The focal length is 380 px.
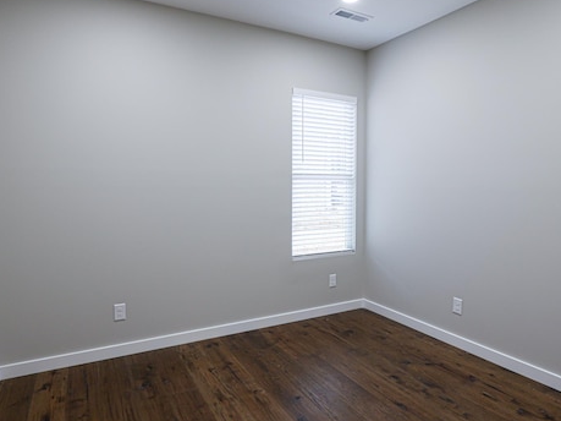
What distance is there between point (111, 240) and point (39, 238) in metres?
0.47

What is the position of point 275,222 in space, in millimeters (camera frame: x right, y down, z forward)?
(-44, 109, 3661)

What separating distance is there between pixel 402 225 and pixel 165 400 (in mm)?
2522

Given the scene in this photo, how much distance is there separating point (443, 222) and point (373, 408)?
1680 millimetres

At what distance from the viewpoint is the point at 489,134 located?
9.48 feet

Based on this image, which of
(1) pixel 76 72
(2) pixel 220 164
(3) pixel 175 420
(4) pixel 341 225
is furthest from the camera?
(4) pixel 341 225

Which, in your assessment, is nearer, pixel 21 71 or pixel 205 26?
pixel 21 71

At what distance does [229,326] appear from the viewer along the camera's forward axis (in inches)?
137

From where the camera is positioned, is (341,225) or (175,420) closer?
(175,420)

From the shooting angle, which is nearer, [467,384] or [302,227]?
[467,384]

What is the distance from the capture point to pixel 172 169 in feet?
10.4

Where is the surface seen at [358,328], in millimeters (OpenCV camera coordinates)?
(747, 1121, 3642)

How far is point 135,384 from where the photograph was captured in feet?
8.66

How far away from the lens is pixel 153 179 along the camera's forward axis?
3.09m

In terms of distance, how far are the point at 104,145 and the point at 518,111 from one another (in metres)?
3.05

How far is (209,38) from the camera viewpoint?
3265 millimetres

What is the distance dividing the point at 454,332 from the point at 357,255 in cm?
126

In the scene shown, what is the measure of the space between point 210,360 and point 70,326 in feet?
3.51

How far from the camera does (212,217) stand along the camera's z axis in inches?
132

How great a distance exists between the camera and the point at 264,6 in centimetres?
307

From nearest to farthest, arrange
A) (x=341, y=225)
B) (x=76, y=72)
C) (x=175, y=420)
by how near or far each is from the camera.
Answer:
(x=175, y=420), (x=76, y=72), (x=341, y=225)

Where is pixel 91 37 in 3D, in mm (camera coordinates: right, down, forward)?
(-1400, -1281, 2836)

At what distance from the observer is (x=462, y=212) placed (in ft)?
10.3
